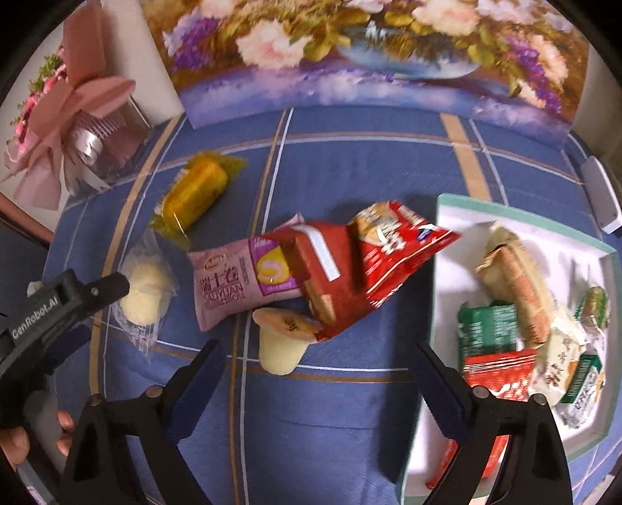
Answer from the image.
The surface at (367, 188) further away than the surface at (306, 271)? Yes.
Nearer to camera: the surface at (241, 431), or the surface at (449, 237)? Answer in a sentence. The nearer one is the surface at (449, 237).
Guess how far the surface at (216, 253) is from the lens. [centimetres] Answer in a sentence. I'd estimate 16.4 cm.
